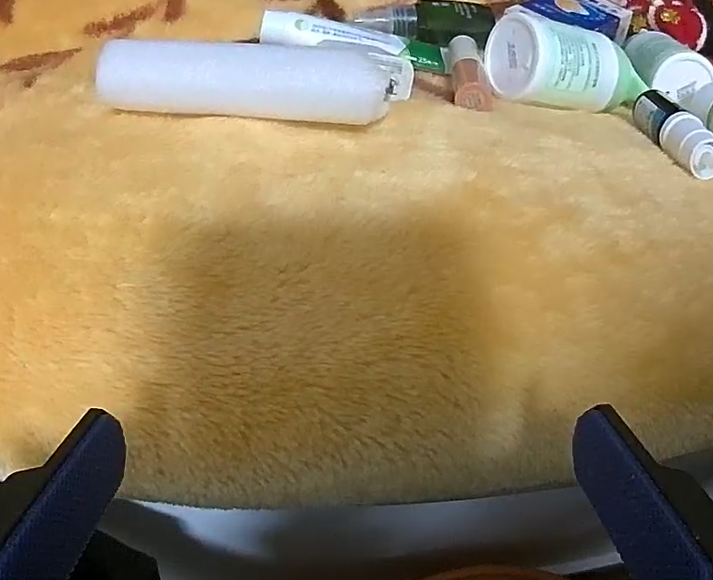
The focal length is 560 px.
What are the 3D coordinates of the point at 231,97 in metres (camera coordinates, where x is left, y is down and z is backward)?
(0.047, -0.072, -0.196)

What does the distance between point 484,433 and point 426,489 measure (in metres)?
0.02

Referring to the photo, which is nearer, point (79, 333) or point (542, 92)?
point (79, 333)

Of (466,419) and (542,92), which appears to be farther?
(542,92)

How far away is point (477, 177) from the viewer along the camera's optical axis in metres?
0.19

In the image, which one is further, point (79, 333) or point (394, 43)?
point (394, 43)

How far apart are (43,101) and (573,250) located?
22.6 cm

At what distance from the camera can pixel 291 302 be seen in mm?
154

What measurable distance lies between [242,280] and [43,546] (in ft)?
0.32

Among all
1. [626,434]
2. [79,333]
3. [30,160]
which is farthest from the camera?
[30,160]

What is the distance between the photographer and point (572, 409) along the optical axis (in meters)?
0.15

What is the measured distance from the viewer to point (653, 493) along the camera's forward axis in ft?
0.25

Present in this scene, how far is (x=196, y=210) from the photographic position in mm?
168

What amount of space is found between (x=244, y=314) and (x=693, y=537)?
121 millimetres

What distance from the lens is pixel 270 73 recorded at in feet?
0.64

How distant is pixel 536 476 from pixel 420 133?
13.1cm

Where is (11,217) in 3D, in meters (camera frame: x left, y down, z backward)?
(0.111, -0.022, -0.154)

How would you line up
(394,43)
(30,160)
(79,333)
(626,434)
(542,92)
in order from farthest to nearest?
(394,43) → (542,92) → (30,160) → (79,333) → (626,434)

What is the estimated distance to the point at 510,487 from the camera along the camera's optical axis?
159 mm

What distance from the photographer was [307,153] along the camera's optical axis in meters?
0.19

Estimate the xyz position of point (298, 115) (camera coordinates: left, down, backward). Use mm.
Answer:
(22, -65, -201)

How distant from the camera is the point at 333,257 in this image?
0.533ft

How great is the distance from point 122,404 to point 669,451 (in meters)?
0.17
